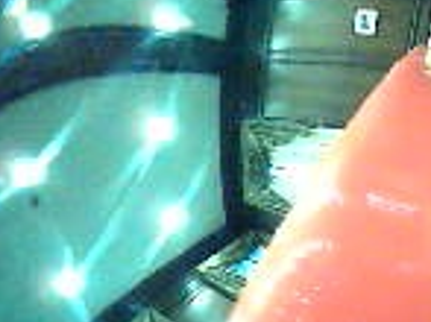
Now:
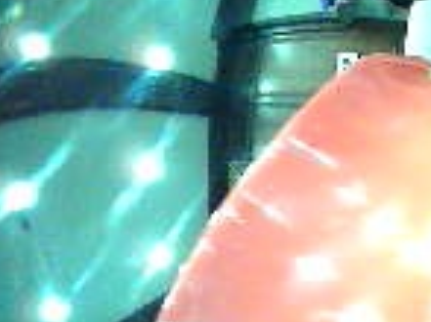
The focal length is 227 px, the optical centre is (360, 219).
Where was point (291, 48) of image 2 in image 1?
[306, 4]
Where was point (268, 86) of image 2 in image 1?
[281, 42]
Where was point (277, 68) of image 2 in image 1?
[290, 24]
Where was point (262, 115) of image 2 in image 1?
[276, 72]
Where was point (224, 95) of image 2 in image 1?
[235, 51]
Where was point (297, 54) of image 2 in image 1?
[312, 10]
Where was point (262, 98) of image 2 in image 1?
[275, 54]
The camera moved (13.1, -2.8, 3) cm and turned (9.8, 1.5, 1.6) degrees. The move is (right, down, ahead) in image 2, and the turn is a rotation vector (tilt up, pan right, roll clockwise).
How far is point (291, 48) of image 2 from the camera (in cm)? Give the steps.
In image 1: (306, 4)
Lens distortion: too large to triangulate
Depth by eye ≈ 299.3 cm
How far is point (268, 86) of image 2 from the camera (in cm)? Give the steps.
In image 1: (281, 42)
Lens distortion: too large to triangulate
Depth by eye ≈ 326.2 cm
